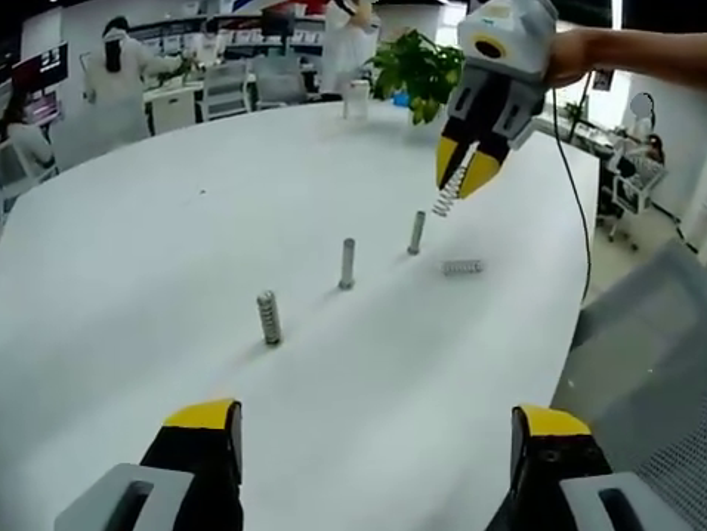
The range from the camera to the spot at pixel [197, 426] is 83 millimetres.
When the spot at pixel [367, 490] and the spot at pixel [454, 148] are compared by camera distance, the farther is the spot at pixel [454, 148].
Relative to the camera, the spot at pixel [428, 413] sits at a depth of 224 millimetres.
The camera's distance to the spot at pixel [469, 485] comes out to 173 millimetres.
